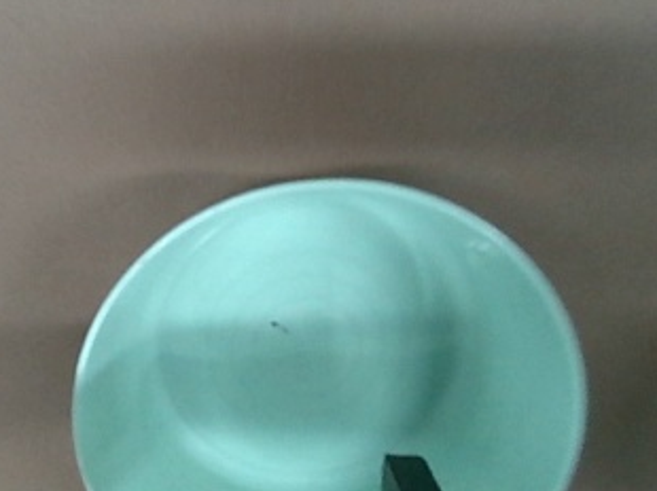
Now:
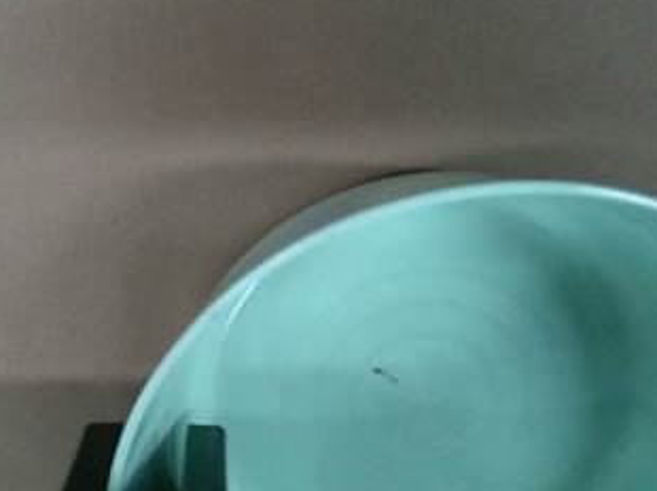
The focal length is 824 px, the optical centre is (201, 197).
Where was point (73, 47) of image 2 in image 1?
[60, 90]
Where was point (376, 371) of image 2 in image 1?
[273, 324]
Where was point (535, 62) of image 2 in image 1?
[378, 106]
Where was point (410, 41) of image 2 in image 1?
[292, 90]
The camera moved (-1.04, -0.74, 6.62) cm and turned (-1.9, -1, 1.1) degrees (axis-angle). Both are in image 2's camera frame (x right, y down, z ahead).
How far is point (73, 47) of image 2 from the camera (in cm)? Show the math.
Match in image 1: (60, 90)
Lens distortion: small
With the camera's turn undone = (60, 90) rotated by (1.9, 1, -1.1) degrees = (72, 65)
Parallax in y = 65 - 47 = 18 px
Pixels from centre = 65 - 197 = -132 px
Depth = (focal length * move down - pixels from centre * move ahead) / parallax = (824 * (-0.74) - (-132) * 6.62) / 18 = (-609.76 - (-873.84)) / 18 = 264.08 / 18 = 14.7 cm
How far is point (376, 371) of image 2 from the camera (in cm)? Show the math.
Match in image 1: (273, 324)
Lens distortion: small
With the camera's turn undone = (273, 324) rotated by (1.9, 1, -1.1) degrees = (289, 295)
Parallax in x = 289 - 376 = -87 px
Pixels from centre = 289 - 201 = 88 px
Depth = (focal length * move right - pixels from centre * move ahead) / parallax = (824 * (-1.04) - 88 * 6.62) / (-87) = (-856.96 - 582.56) / (-87) = -1439.52 / (-87) = 16.5 cm
